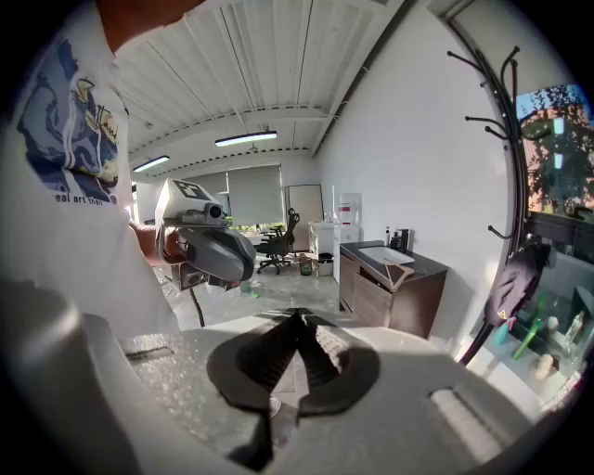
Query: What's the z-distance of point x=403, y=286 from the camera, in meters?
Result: 0.572 m
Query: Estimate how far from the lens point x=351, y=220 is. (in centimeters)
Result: 177.4 cm
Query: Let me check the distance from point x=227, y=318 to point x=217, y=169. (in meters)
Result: 3.770 m
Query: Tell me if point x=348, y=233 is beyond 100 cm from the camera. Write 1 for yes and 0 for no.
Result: 1
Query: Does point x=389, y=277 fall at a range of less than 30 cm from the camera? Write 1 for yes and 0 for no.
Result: 0
